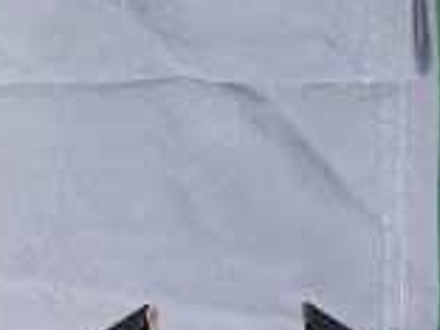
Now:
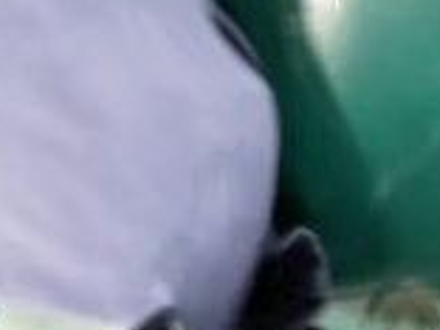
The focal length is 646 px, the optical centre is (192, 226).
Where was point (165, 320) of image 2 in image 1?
on the gripper
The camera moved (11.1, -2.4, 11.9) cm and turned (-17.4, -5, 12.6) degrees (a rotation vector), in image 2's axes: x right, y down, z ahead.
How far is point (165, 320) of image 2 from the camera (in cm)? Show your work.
Same point in image 1: it moves with the camera, so can't triangulate
Estimated depth ≈ 15.7 cm
